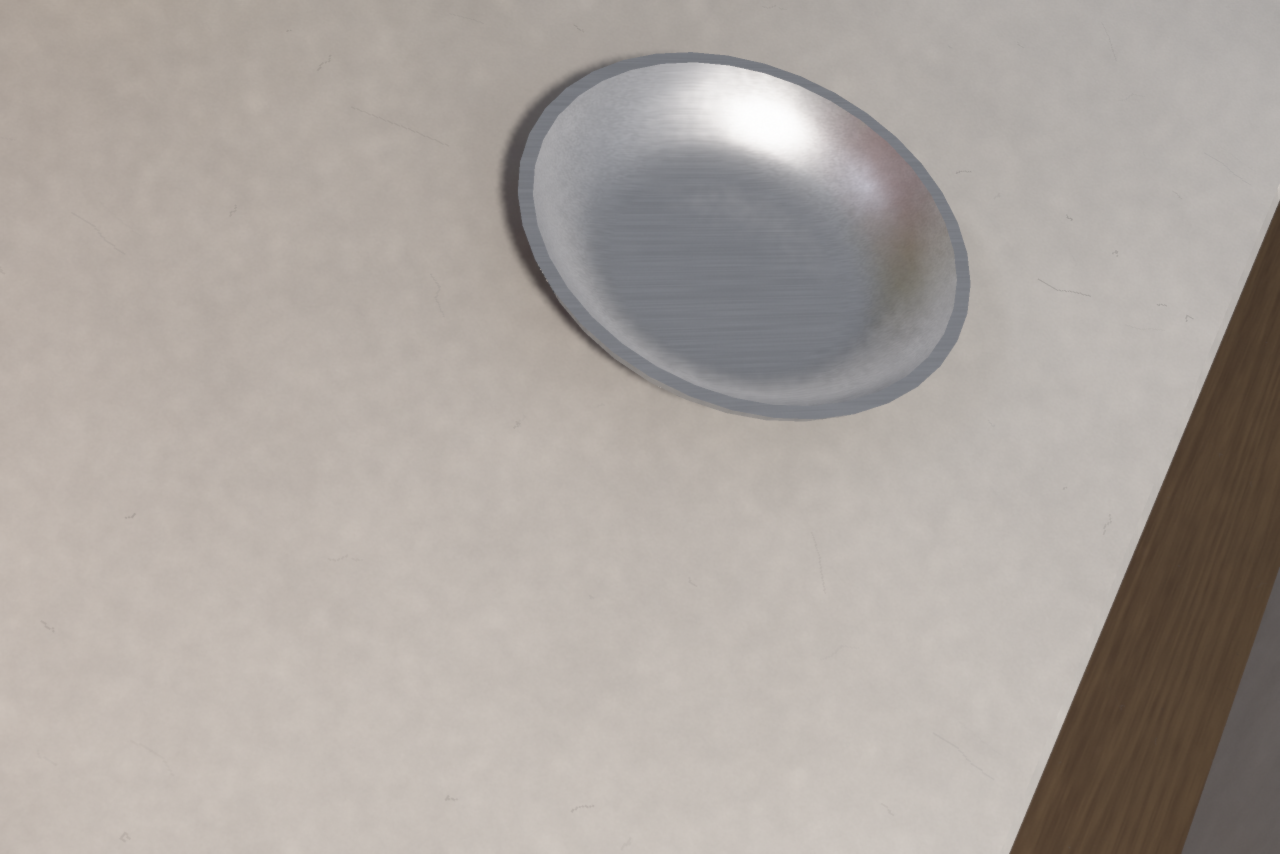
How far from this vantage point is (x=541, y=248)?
366 mm

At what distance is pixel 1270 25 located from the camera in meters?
0.505

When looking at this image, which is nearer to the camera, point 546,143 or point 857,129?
point 546,143

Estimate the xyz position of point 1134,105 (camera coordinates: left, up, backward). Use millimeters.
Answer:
(-120, 78, -470)

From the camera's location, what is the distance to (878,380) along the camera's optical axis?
1.242ft

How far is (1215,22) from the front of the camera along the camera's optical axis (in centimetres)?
49.9

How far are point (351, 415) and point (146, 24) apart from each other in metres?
0.103

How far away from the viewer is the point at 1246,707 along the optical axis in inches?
59.58

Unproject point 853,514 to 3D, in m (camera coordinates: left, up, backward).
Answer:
(-0.041, -0.017, -0.375)

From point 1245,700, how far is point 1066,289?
1.191 m

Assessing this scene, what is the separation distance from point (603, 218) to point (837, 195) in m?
0.053

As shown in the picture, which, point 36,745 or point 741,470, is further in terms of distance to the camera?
point 741,470

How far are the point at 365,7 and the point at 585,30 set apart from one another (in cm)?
4.9

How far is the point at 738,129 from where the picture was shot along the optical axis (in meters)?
0.414

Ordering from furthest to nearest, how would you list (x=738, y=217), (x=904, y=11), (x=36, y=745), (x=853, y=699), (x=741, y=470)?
(x=904, y=11) → (x=738, y=217) → (x=741, y=470) → (x=853, y=699) → (x=36, y=745)

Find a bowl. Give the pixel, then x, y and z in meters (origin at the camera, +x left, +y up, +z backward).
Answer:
(743, 237), at (-0.022, 0.040, -0.404)

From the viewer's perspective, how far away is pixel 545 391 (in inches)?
14.63

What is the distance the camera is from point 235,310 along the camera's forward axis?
0.363m
